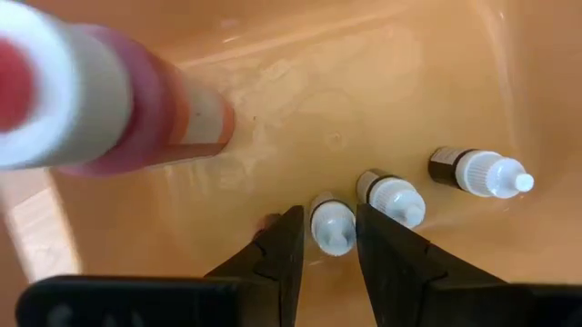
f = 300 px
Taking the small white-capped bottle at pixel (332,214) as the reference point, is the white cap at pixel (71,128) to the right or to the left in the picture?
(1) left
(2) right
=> 1
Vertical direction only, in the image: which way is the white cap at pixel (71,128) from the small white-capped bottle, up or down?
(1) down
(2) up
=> 2
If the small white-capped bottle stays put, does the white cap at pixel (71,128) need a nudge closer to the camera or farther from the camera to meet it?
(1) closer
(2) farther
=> 2
